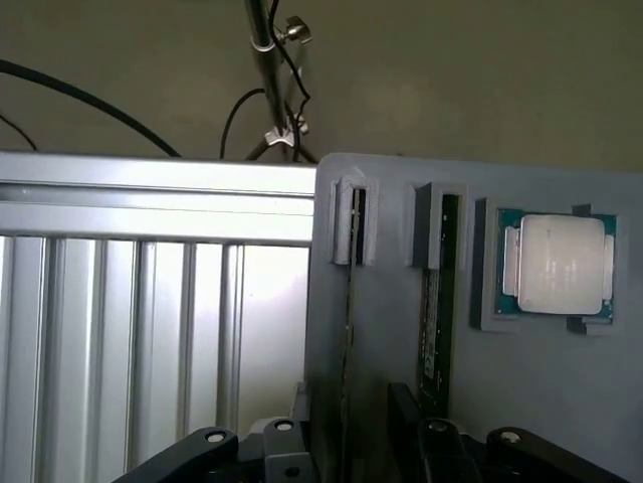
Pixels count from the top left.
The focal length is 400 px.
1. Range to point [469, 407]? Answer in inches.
7.0 inches
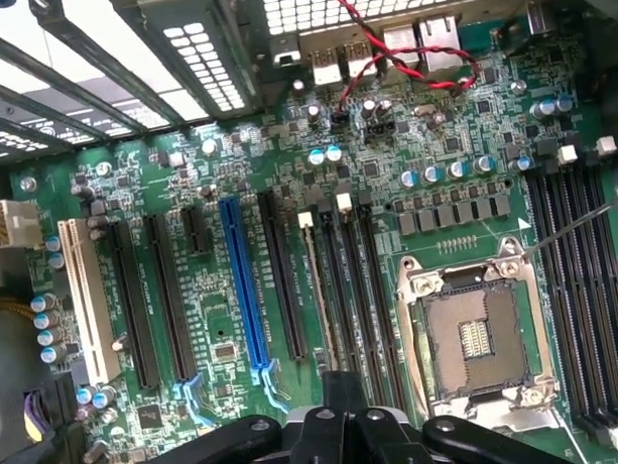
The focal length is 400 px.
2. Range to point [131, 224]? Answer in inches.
8.5 inches
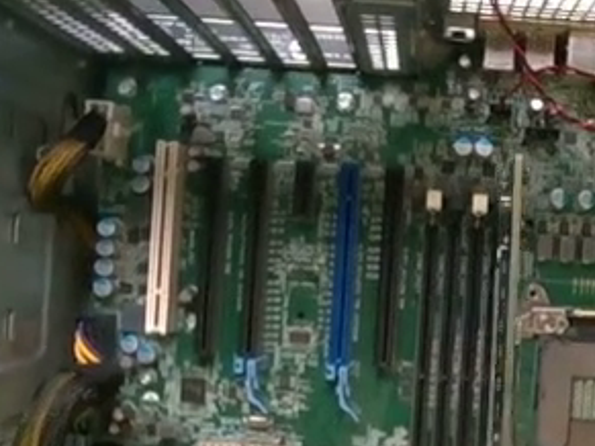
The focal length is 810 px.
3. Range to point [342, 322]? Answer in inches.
14.3 inches
